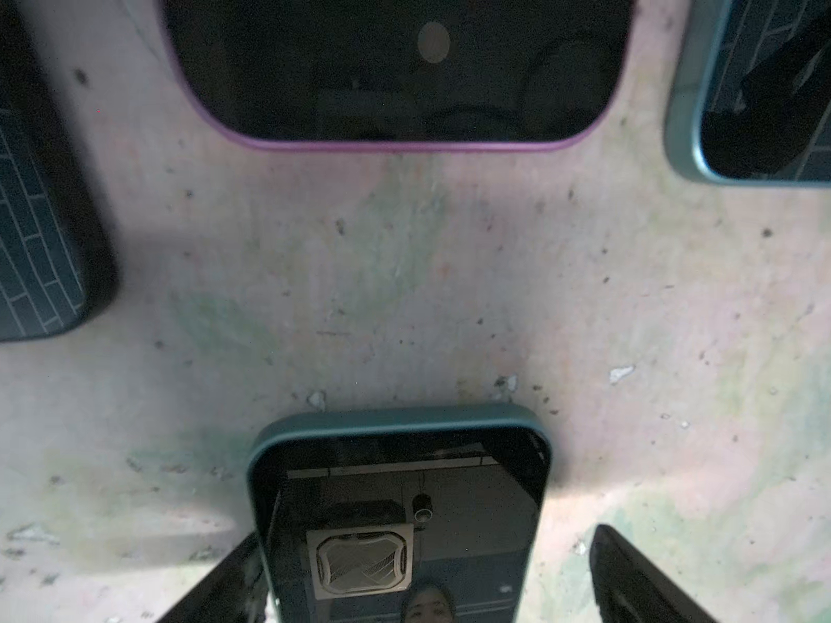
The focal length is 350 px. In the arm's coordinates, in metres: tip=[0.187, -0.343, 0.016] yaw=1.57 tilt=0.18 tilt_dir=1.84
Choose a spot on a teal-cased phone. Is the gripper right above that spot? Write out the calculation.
Teal-cased phone: at (400, 513)
Spot straight below the gripper: (425, 543)
Error right in the image ≈ -0.007 m
Error up in the image ≈ 0.013 m
Image right, in the arm's axes = (cos(yaw), sin(yaw)) = (cos(1.57), sin(1.57)) = (0.001, 1.000)
Image up, in the arm's axes = (-sin(yaw), cos(yaw)) = (-1.000, 0.001)
Move = error right × image right + error up × image up = -0.007 × (0.001, 1.000) + 0.013 × (-1.000, 0.001) = (-0.013, -0.007) m
New position = tip + move = (0.187, -0.343) + (-0.013, -0.007) = (0.174, -0.350) m
Distance to move = √((-0.013)² + (-0.007)²) = 0.015 m
Lined up (within 0.02 m)? 0.015 < 0.02, so yes
